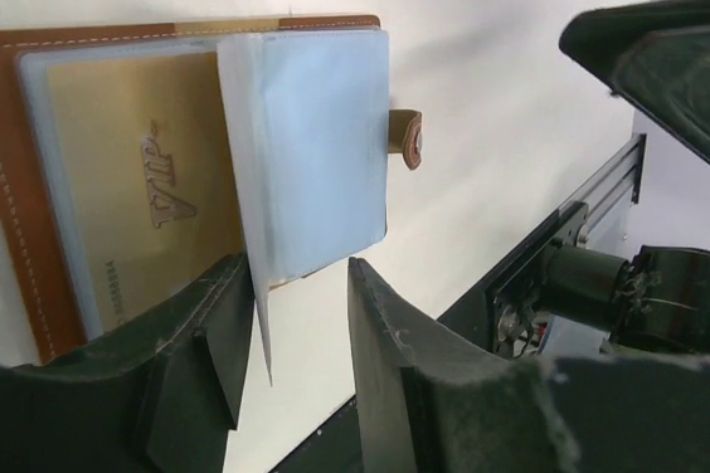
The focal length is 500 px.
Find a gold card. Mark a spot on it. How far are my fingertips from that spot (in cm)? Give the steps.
Where the fingertips would meet: at (294, 262), depth: about 15.0 cm
Gold card: at (140, 122), depth: about 14.8 cm
Forward = object depth - fingertip depth = 14.8 - 15.0 = -0.2 cm
Right of the fingertips: about -4.6 cm
Down from the fingertips: about -4.2 cm
Straight-line distance = sqrt(forward^2 + right^2 + down^2) = sqrt((-0.2)^2 + (-4.6)^2 + (-4.2)^2) = 6.2 cm
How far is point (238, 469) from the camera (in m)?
0.21
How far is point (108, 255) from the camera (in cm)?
15.1
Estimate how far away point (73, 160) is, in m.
0.14
